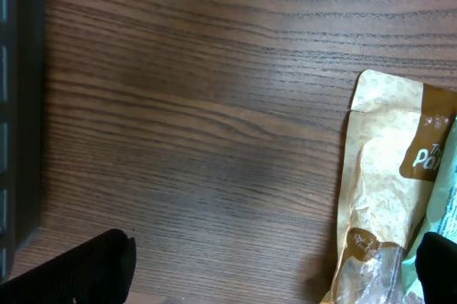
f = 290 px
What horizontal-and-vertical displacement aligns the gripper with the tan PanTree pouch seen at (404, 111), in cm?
Needs 9.0cm right and 0.9cm up to point at the tan PanTree pouch seen at (404, 111).
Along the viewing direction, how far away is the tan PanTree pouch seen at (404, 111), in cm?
18.7cm.
